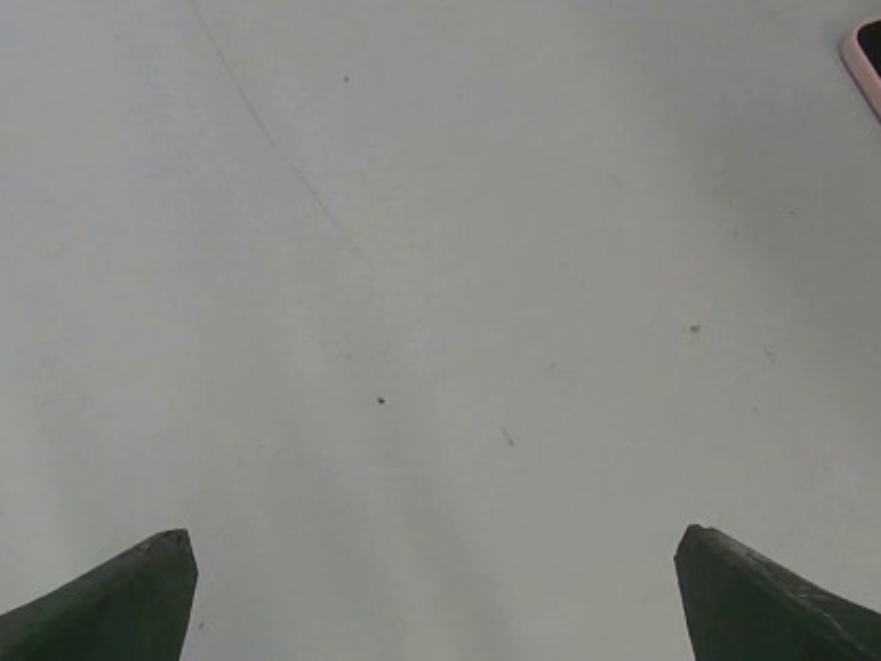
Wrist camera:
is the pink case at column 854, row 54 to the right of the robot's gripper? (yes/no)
Yes

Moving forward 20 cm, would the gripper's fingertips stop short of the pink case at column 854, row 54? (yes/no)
Yes

